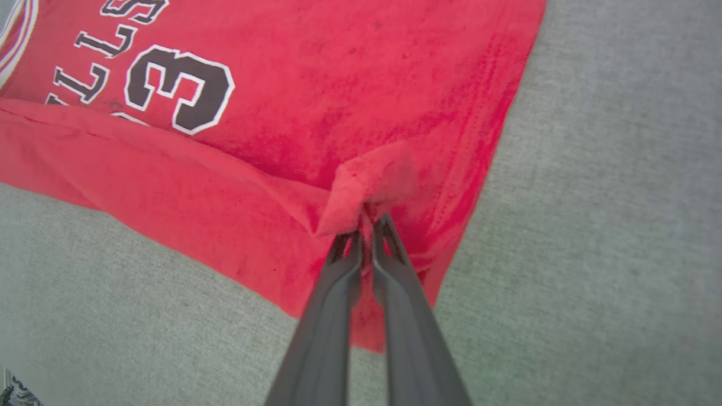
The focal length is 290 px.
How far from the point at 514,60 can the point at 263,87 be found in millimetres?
125

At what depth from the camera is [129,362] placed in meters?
0.16

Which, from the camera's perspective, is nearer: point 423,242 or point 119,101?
point 423,242

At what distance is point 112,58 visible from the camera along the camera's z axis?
19.2 cm

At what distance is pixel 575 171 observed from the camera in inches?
4.69

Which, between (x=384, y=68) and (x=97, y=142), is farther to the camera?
(x=97, y=142)

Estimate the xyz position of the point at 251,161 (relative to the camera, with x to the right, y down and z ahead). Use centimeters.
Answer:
(-5.7, -2.2, 15.0)

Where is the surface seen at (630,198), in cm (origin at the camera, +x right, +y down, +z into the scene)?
(10.9, -0.2, 11.3)

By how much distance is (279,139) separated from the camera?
147 mm

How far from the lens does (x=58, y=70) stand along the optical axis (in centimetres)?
20.5

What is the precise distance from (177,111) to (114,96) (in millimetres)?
58

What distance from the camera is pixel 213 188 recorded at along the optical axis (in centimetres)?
15.4

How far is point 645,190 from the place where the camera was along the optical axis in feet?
0.37

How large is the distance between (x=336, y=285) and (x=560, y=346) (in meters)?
0.10

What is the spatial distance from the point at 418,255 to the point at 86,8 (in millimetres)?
309

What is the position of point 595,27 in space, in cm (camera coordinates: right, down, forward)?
(10.9, -8.2, 12.9)

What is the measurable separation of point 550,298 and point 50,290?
0.29m

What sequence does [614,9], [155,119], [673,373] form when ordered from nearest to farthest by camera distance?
[673,373] → [614,9] → [155,119]

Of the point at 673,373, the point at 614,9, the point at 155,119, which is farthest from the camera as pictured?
the point at 155,119

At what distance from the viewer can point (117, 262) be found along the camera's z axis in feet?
0.55

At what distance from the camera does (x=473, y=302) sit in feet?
0.39

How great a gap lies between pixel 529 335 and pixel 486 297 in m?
0.02
